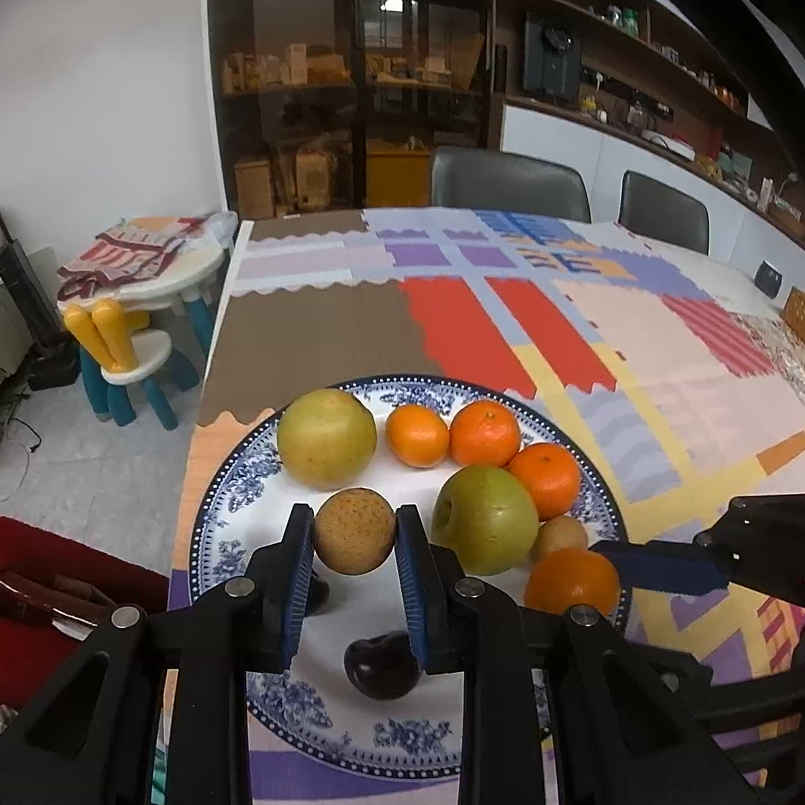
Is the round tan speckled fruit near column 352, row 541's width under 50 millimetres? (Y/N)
Y
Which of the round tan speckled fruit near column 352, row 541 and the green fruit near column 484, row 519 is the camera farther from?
the green fruit
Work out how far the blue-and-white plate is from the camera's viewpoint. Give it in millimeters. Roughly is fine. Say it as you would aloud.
one hundred six millimetres
